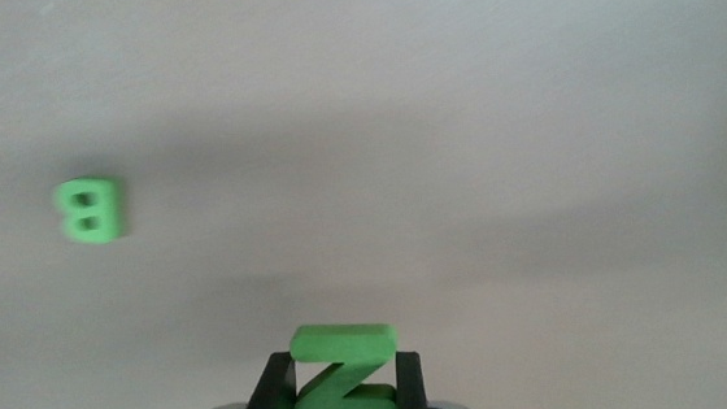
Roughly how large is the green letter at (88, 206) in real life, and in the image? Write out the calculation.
Real size ≈ 3.0 cm
Endpoints: (86, 178), (91, 241)
Apparent size = √((91 - 86)² + (241 - 178)²) = 63 px
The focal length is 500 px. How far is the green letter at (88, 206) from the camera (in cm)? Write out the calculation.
Depth = focal length · real size / apparent size = 500 · 3.0 / 63 = 23.8 cm
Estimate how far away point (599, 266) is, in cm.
25.3
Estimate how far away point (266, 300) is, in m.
0.254
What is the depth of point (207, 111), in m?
0.229
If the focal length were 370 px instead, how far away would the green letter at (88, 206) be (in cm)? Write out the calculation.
Depth = focal length · real size / apparent size = 370 · 3.0 / 63 = 17.6 cm
